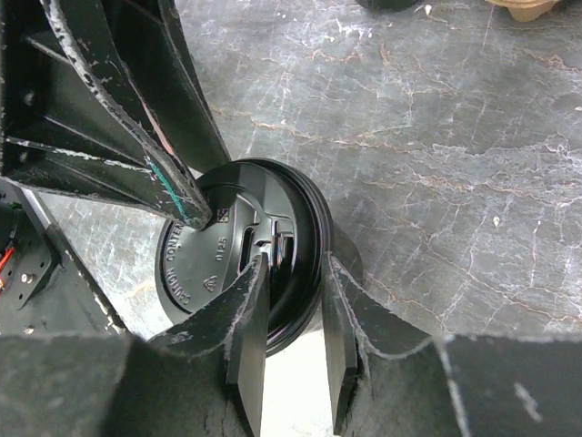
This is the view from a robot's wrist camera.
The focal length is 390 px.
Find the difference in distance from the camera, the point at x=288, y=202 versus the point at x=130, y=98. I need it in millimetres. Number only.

25

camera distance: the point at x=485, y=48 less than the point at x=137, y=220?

yes

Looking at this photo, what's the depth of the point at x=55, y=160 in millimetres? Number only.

157

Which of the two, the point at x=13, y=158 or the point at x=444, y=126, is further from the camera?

point at x=444, y=126

